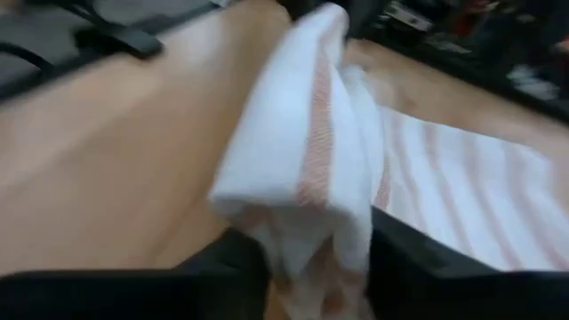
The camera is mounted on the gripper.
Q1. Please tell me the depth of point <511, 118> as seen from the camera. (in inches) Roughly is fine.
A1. That's 14 in.

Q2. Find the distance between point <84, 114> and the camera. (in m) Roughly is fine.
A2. 0.16 m, roughly.

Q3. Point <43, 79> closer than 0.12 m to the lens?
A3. no

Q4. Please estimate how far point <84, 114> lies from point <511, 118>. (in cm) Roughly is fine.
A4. My estimate is 45 cm.

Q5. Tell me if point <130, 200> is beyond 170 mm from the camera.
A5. no

